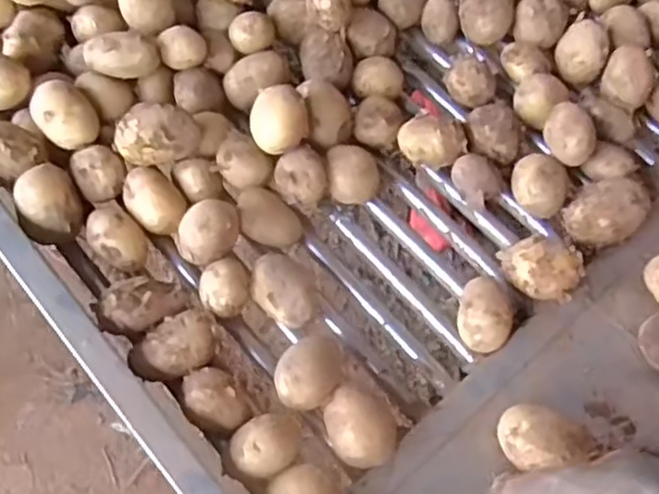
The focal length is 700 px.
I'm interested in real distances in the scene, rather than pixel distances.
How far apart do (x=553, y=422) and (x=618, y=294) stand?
15.3 centimetres

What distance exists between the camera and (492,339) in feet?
1.930

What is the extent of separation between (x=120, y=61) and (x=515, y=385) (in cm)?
45.6

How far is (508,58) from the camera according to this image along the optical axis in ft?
2.346

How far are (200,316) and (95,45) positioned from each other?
0.276 m

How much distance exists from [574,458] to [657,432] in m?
0.109

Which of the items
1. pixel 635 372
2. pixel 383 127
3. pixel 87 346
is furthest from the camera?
pixel 383 127

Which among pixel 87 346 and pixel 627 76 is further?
pixel 627 76

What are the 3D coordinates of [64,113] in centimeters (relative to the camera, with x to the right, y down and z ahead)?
(-23.5, -11.8, 62.0)

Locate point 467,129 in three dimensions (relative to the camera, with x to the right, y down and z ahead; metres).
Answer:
(0.133, -0.114, 0.675)

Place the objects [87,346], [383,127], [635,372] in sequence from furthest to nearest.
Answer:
[383,127]
[635,372]
[87,346]

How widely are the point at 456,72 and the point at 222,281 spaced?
322 mm

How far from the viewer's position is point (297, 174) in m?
0.628

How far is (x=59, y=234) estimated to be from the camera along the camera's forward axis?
2.025ft

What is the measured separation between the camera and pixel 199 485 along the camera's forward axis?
0.507 m

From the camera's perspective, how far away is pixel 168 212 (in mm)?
621

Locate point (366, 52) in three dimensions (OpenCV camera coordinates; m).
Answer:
(0.038, -0.200, 0.719)

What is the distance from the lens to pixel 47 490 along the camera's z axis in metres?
1.341

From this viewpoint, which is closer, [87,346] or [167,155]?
[87,346]

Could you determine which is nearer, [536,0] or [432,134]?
[432,134]

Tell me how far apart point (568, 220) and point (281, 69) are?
30.6 cm

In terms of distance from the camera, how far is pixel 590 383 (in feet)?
1.958

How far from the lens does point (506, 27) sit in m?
0.726
